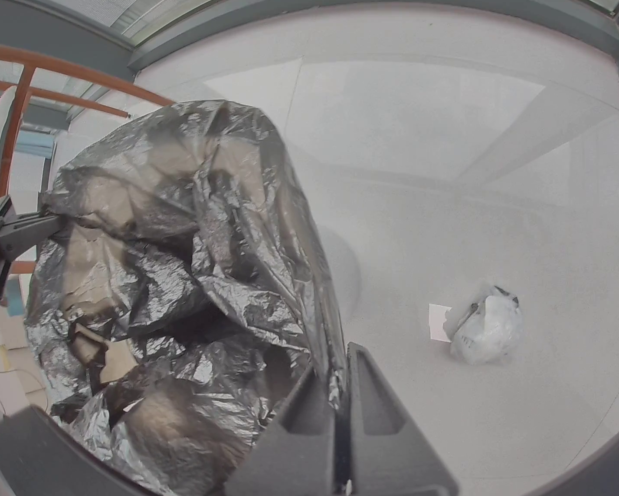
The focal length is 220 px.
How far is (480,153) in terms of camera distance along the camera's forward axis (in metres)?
0.24

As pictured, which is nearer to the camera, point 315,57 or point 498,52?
point 498,52

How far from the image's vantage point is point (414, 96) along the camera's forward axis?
10.47 inches

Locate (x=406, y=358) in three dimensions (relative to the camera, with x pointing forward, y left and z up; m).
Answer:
(0.307, -0.143, -0.171)

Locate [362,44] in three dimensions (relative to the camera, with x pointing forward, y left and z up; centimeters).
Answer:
(28.7, -7.8, 34.1)

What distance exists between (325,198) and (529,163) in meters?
0.31

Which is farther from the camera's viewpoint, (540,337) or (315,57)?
(315,57)

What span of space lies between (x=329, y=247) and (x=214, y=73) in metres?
0.48

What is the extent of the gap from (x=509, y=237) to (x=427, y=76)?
26.6 cm

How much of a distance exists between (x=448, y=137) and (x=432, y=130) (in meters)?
0.03

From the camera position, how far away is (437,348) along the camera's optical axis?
0.29 m

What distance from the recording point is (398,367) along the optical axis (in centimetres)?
31.3

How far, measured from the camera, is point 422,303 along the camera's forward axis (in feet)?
0.96

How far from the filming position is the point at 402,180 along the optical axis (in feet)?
0.95

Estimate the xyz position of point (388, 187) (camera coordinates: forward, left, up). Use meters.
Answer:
(0.298, -0.109, 0.084)

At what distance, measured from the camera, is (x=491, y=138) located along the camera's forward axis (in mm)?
228

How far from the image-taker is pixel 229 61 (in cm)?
40.5

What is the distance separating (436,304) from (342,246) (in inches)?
6.29

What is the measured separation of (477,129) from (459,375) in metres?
0.37

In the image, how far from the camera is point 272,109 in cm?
36.6
